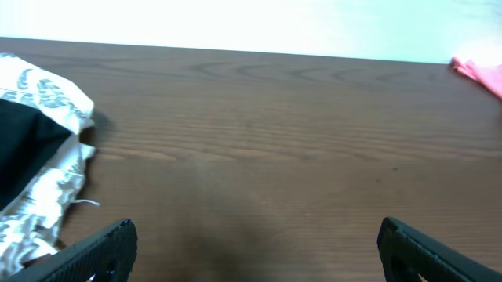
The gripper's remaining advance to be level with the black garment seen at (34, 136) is 12 cm.
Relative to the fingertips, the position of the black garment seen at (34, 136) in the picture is higher.
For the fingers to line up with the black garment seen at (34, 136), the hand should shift 19 cm left.
